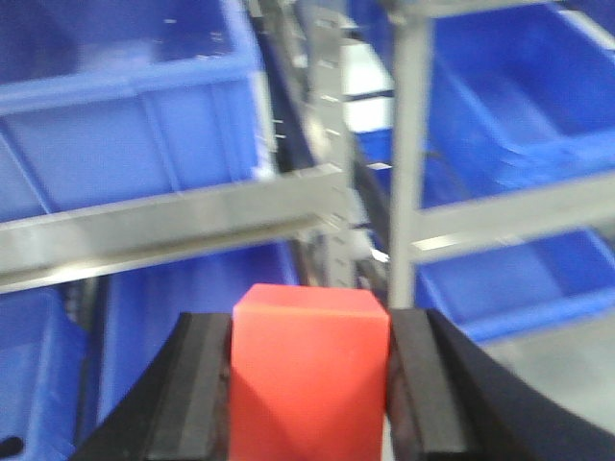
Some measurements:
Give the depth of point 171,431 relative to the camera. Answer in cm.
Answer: approx. 7.5 cm
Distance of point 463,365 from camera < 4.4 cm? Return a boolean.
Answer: false
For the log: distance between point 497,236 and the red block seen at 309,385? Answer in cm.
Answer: approx. 81.1 cm
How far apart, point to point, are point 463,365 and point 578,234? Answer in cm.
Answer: approx. 123.3 cm
